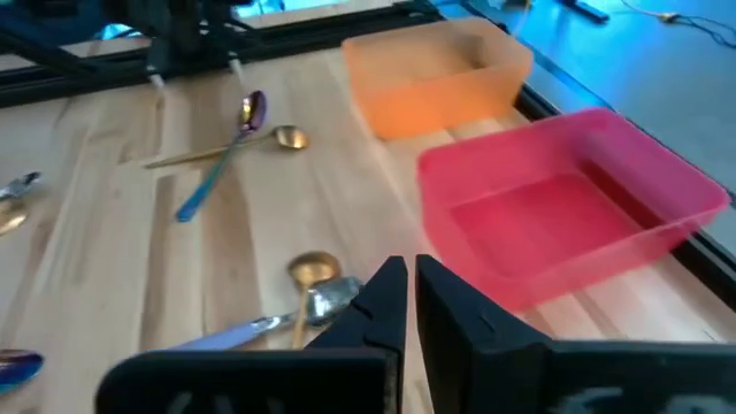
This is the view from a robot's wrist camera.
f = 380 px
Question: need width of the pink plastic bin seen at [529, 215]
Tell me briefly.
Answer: About 133 mm, judging by the image.

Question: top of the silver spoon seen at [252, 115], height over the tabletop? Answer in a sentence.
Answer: It reaches 32 mm.

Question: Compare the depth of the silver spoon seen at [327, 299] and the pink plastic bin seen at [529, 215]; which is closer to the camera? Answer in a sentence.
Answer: The silver spoon is the nearer one.

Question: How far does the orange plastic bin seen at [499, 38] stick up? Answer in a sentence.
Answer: It's 65 mm tall.

